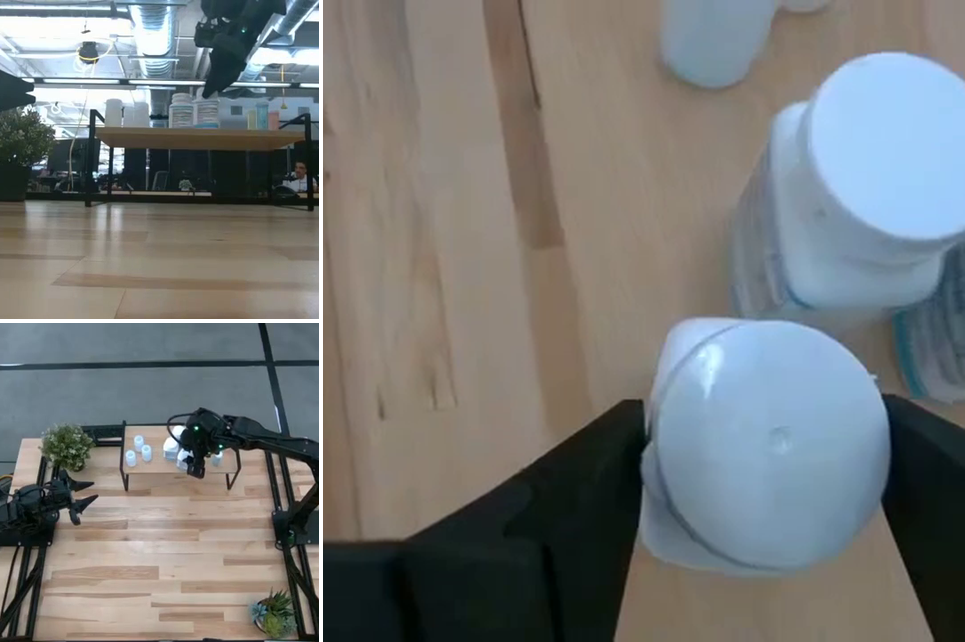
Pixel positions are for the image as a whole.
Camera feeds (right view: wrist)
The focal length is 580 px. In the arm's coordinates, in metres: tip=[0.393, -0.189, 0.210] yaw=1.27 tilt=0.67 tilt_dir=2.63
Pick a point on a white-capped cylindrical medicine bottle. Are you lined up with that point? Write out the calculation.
White-capped cylindrical medicine bottle: at (768, 437)
Going straight down, the gripper lands at: (762, 426)
Error right in the image ≈ -0.004 m
Error up in the image ≈ -0.004 m
Image right, in the arm's axes = (cos(yaw), sin(yaw)) = (cos(1.27), sin(1.27)) = (0.296, 0.955)
Image up, in the arm's axes = (-sin(yaw), cos(yaw)) = (-0.955, 0.296)
Move = error right × image right + error up × image up = -0.004 × (0.296, 0.955) + (-0.004) × (-0.955, 0.296) = (0.003, -0.005) m
Goal = tip + move = (0.393, -0.189) + (0.003, -0.005) = (0.396, -0.194) m
Length of the move = √(0.003² + (-0.005)²) = 0.006 m
Lined up (within 0.02 m)? 0.006 < 0.02, so yes
